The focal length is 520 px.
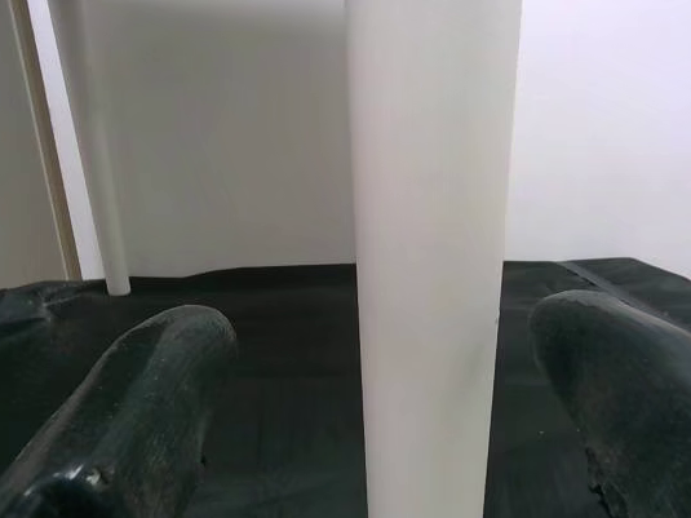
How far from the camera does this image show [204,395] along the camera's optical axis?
0.257ft

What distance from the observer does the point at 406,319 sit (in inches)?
4.42

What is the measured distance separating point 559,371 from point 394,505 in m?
0.065

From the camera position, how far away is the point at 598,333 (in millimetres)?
81

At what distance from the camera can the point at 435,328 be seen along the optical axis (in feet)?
0.366

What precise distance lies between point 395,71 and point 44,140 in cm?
62.5

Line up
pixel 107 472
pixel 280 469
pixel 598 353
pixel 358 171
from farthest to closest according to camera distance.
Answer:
pixel 280 469 > pixel 358 171 > pixel 598 353 > pixel 107 472

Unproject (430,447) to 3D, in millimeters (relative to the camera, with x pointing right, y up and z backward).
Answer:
(20, -44, -121)

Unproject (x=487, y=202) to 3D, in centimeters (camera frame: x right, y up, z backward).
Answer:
(2.9, 1.2, -10.8)

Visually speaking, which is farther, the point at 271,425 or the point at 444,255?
the point at 271,425

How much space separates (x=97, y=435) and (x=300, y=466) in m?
0.216

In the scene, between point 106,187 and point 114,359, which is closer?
point 114,359

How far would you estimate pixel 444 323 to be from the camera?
0.366ft

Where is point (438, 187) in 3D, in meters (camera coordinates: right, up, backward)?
(0.018, 0.014, -0.103)

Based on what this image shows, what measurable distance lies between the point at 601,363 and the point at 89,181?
0.635 metres

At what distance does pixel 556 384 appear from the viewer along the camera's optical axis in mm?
93

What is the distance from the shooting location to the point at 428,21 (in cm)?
9.5

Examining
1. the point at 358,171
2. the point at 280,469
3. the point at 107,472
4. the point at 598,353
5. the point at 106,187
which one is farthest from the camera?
the point at 106,187

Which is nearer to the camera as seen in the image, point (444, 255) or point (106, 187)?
point (444, 255)

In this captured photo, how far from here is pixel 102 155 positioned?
0.599 meters

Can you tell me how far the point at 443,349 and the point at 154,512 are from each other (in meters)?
0.068

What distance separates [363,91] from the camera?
0.104 metres

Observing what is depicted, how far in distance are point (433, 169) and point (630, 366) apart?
5.0 cm
